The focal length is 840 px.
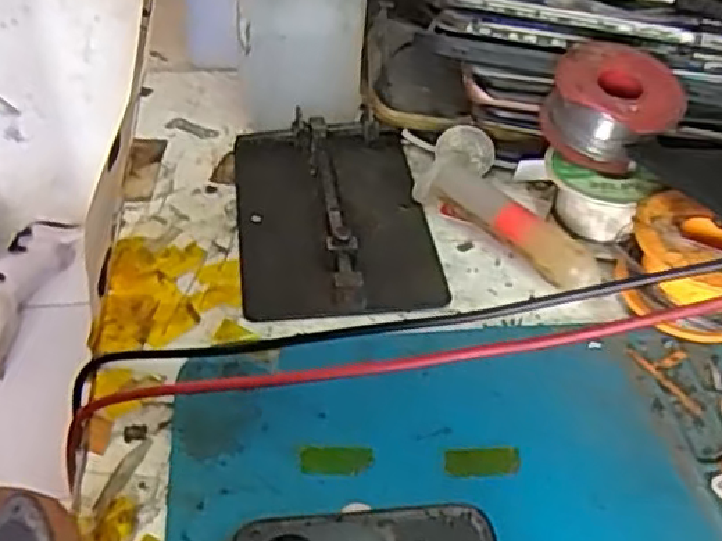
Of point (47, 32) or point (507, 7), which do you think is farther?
point (47, 32)

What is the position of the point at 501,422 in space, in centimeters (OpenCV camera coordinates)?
(4.7, 5.0, 28.6)

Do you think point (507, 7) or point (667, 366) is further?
point (507, 7)

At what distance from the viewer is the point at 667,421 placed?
291 millimetres

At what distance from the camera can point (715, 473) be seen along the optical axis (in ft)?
0.91

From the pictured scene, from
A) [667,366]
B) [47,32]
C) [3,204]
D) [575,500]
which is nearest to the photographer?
[575,500]

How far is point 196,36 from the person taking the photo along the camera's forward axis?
49.5 cm

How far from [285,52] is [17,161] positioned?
139.3cm

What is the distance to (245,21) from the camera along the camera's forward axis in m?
0.39

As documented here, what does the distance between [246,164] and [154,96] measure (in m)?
0.08

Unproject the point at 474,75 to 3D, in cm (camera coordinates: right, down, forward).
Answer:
(5.2, -9.0, 38.4)

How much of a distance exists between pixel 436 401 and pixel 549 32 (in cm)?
18.8

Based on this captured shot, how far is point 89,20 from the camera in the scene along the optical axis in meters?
1.45

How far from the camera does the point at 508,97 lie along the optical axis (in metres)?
0.38

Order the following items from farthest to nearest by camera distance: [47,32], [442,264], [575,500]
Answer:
[47,32] → [442,264] → [575,500]

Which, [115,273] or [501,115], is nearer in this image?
[115,273]

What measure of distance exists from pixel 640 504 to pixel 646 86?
17.0 cm

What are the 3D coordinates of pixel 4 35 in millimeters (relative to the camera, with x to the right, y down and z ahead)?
(-625, -412, 1438)

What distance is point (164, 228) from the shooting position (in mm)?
354

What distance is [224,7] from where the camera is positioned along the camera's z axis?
1.517ft

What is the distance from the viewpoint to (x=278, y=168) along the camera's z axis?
386mm

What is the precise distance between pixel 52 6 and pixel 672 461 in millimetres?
1434
